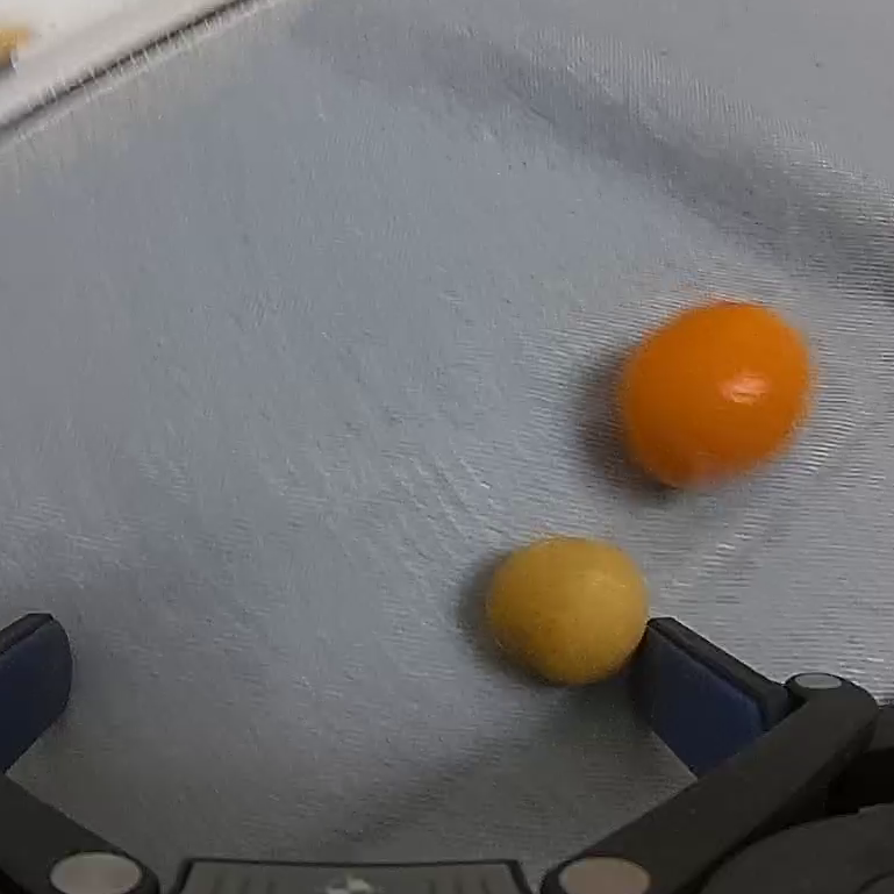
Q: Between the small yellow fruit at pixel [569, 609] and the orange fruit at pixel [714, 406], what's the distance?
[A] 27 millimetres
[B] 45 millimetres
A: B
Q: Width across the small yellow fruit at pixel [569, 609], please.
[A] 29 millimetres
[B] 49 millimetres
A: A
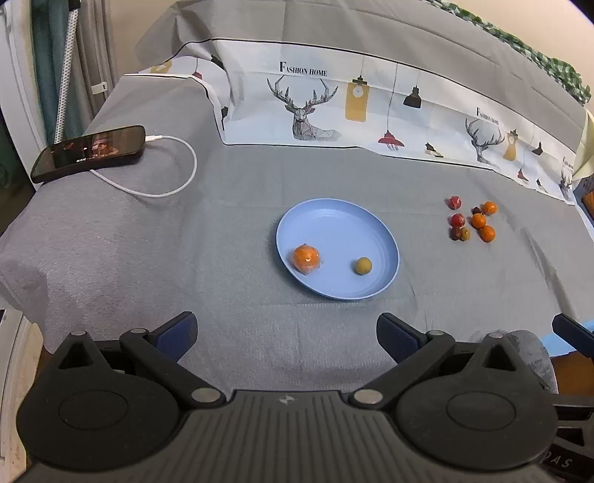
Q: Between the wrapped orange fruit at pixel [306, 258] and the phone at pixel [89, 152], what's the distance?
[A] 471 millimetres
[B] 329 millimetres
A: B
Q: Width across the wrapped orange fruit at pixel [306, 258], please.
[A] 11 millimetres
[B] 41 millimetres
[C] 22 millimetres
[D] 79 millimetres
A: B
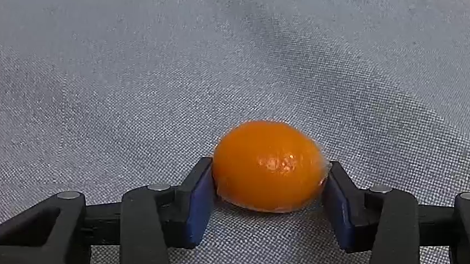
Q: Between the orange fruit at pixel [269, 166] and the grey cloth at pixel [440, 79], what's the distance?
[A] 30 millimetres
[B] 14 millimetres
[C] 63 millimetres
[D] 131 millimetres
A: D
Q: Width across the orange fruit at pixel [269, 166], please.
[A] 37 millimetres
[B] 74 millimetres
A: A
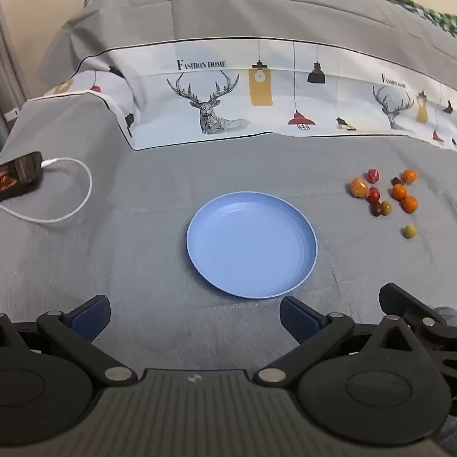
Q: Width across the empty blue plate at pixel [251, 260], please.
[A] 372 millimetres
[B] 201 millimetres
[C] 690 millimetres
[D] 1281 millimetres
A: B
